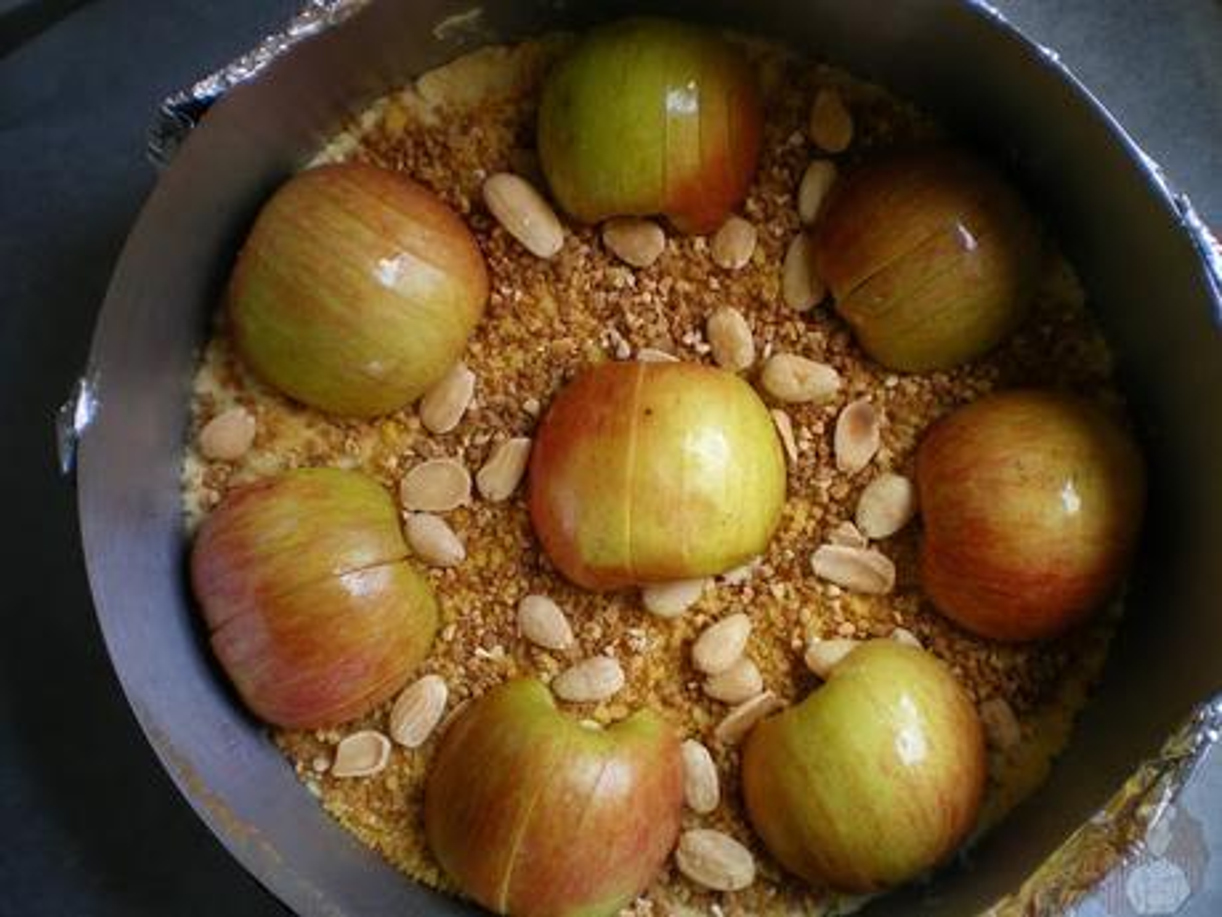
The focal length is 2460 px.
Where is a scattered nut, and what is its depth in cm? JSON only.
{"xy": [524, 213], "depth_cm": 63.7}
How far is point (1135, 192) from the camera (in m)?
0.59
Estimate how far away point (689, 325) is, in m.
0.64
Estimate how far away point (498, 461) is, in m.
0.64
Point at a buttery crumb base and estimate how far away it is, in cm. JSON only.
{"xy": [630, 322], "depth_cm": 63.9}
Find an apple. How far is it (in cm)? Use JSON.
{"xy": [354, 291], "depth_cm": 60.9}
